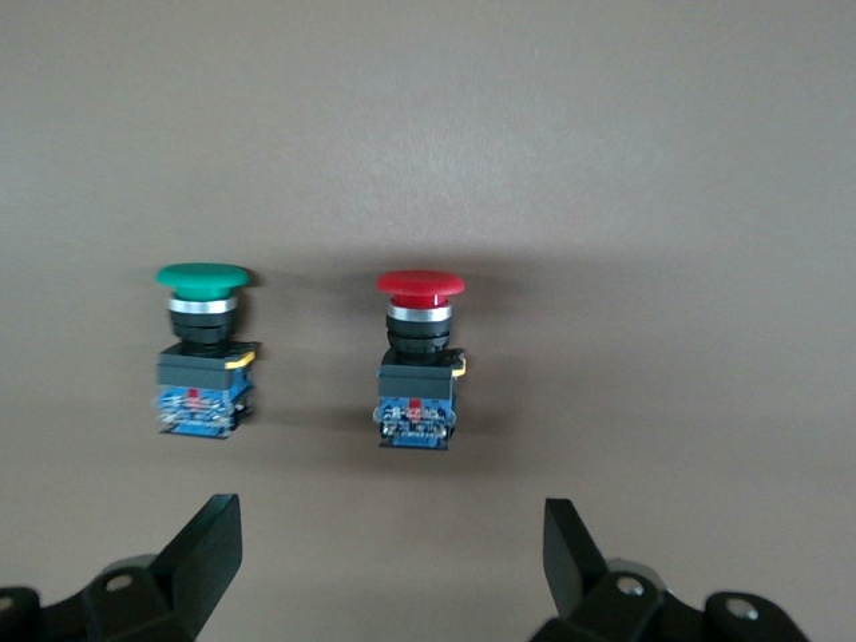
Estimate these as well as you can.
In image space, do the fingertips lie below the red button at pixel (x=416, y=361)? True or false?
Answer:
True.
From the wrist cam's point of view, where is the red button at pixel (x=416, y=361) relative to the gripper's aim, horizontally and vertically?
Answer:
Move the gripper 5 mm right and 34 mm up.
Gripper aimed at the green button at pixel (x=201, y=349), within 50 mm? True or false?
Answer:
False.
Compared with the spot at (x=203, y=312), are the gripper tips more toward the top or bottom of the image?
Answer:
The gripper tips are nearer the bottom of the image than the spot at (x=203, y=312).
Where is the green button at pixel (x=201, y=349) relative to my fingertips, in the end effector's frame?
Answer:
Measured from the fingertips in gripper coordinates, the green button at pixel (x=201, y=349) lies 94 mm left, 39 mm up and 80 mm forward.
